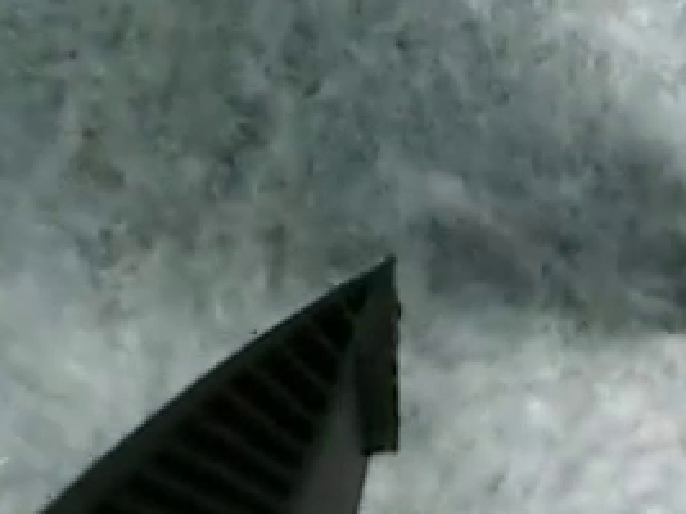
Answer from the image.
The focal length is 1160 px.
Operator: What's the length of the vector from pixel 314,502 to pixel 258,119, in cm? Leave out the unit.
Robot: 4.2
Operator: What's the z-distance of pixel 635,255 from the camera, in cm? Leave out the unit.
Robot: 12.1
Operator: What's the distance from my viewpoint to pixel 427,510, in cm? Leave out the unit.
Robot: 13.5
